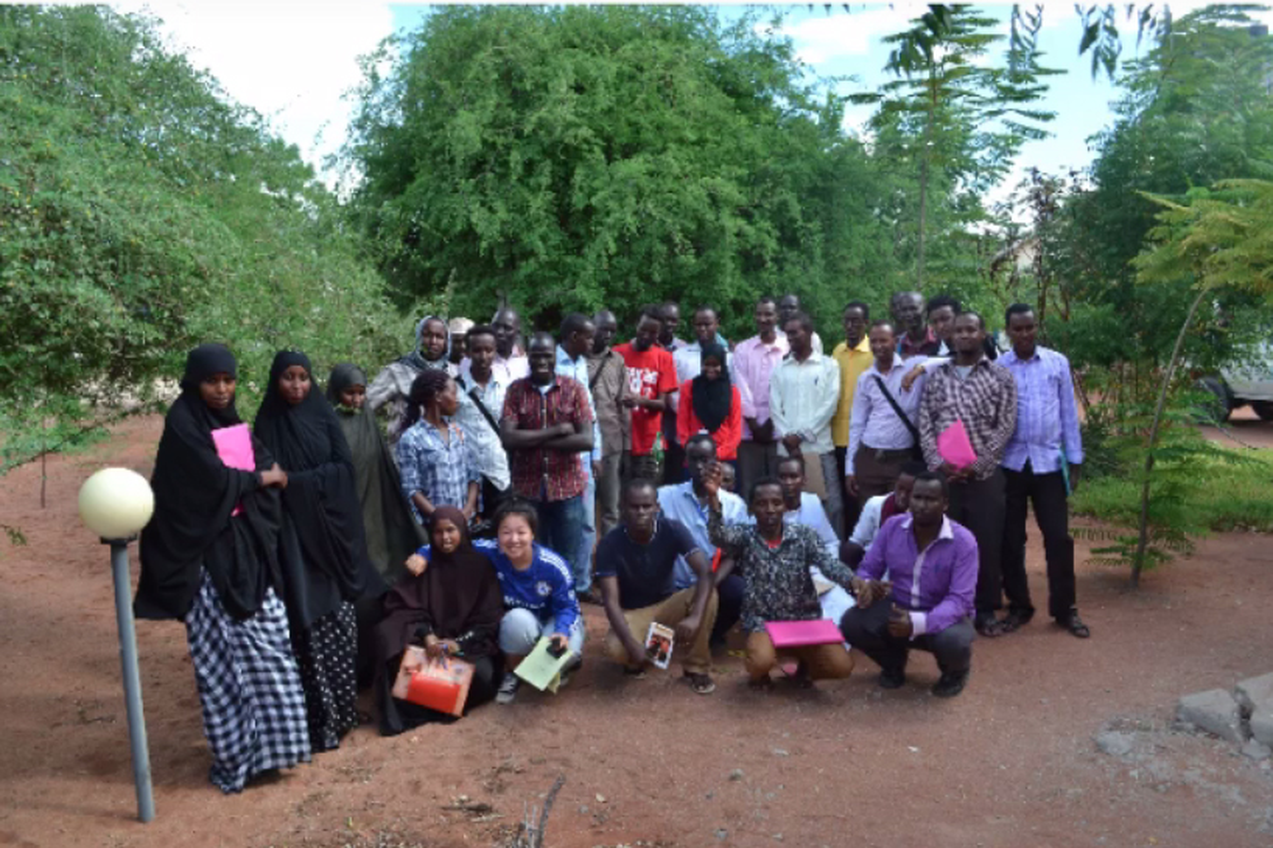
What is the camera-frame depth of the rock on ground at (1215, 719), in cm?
499.6
